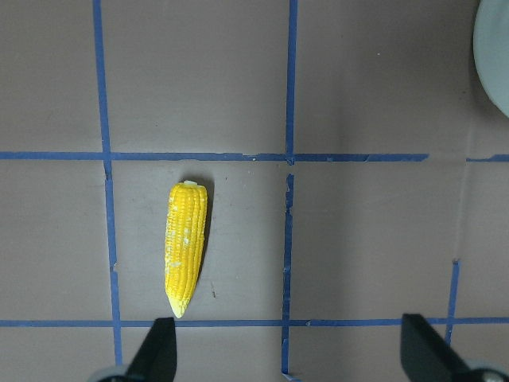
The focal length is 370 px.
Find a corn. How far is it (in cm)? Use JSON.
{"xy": [188, 196], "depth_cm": 44.6}
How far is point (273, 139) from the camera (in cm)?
48.0
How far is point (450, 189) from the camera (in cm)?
49.9
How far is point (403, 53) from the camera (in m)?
0.463
